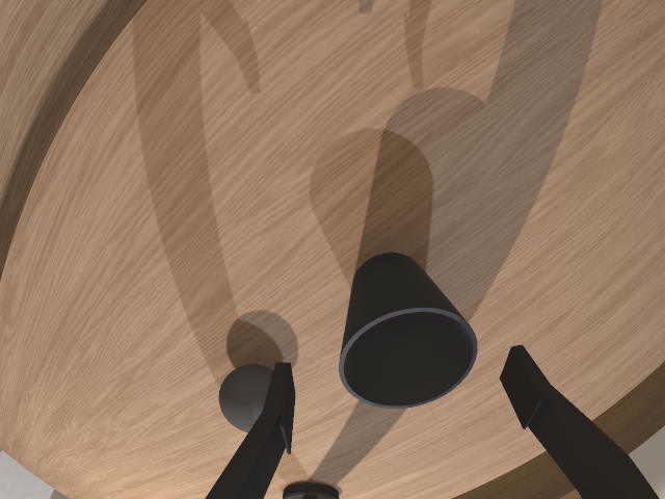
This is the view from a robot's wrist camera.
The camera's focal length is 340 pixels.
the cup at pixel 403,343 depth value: 26.1cm.
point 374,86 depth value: 21.4cm.
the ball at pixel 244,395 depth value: 26.8cm.
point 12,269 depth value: 27.6cm.
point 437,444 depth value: 39.4cm.
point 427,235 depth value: 26.2cm.
